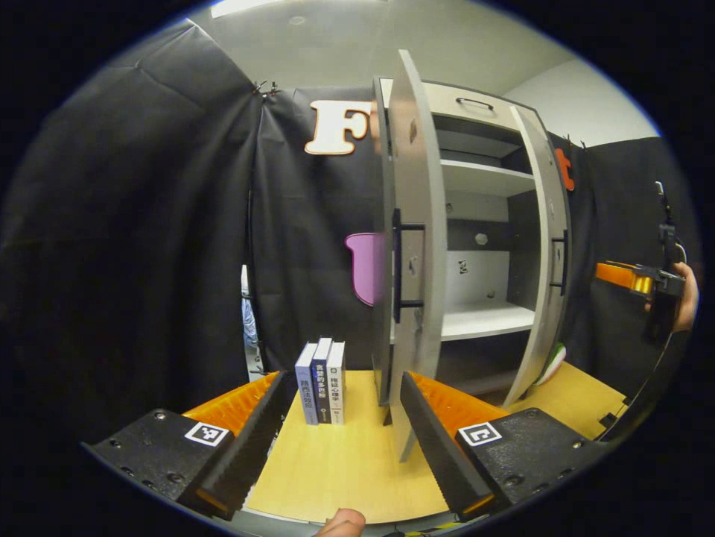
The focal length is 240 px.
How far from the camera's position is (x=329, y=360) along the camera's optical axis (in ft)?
1.89

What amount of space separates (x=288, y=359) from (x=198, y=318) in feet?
1.39

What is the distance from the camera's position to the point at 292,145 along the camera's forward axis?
0.74m

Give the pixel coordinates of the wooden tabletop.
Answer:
(347, 477)

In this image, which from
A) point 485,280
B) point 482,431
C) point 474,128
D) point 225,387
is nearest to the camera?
point 482,431

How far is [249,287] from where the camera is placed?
774 millimetres

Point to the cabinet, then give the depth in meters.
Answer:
[477, 224], 0.748 meters

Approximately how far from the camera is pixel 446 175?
56.4 centimetres

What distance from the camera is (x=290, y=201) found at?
2.531 feet

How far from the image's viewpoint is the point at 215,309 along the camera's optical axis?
1.993 ft

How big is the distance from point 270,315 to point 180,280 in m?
0.38

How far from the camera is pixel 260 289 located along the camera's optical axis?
776 mm

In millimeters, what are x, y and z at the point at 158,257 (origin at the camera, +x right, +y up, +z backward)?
(-453, 31, -403)

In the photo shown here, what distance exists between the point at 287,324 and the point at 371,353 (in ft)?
1.16

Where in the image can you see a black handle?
(398, 262)

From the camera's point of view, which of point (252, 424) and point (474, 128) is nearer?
point (252, 424)

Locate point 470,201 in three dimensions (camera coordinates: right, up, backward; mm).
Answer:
(398, 265, -741)

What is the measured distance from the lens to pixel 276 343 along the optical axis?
81.7 cm

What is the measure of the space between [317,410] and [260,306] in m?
0.45

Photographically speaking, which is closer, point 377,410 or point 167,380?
point 167,380
